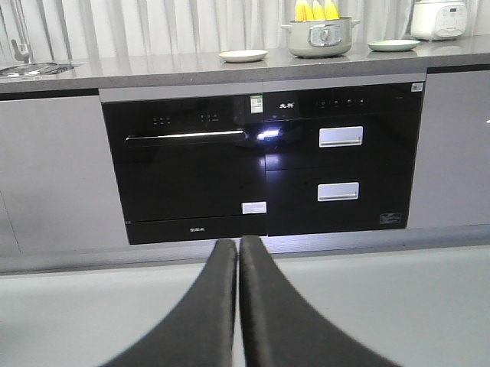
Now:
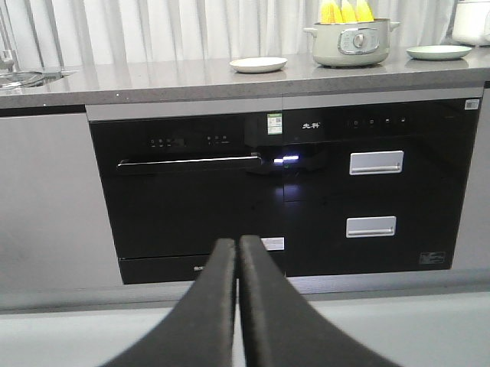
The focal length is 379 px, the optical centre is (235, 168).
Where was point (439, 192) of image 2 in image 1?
[393, 161]
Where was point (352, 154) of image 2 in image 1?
[321, 130]
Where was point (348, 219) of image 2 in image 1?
[319, 185]
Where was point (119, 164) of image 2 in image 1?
[127, 138]
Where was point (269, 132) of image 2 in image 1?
[252, 111]
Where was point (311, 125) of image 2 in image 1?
[286, 105]
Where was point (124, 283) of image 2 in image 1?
[130, 243]
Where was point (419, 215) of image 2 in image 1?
[378, 181]
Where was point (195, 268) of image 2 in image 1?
[191, 230]
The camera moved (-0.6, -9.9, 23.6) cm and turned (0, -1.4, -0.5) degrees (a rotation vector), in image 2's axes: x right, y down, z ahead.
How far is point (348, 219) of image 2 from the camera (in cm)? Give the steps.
Same point in image 1: (319, 185)
Lens distortion: small
Without the rotation = (319, 185) rotated by (0, 1.4, 0.5) degrees = (329, 186)
Disparity in y = 186 − 219 = -33 px
Pixels from centre = 186 − 168 = 18 px
Depth = (focal length × move down − pixels from centre × move ahead) ÷ disparity = (379 × (-9.9) − 18 × 23.6) ÷ (-33) = (-3752.1 − 424.8) ÷ (-33) = -4176.9 ÷ (-33) = 126.6 cm
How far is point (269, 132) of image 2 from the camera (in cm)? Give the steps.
Same point in image 1: (252, 111)
Lens distortion: small
Without the rotation = (252, 111) rotated by (0, 1.4, 0.5) degrees = (262, 111)
Disparity in y = 111 − 132 = -21 px
Pixels from centre = 111 − 168 = -57 px
Depth = (focal length × move down − pixels from centre × move ahead) ÷ disparity = (379 × (-9.9) − (-57) × 23.6) ÷ (-21) = (-3752.1 − (-1345.2)) ÷ (-21) = -2406.9 ÷ (-21) = 114.6 cm
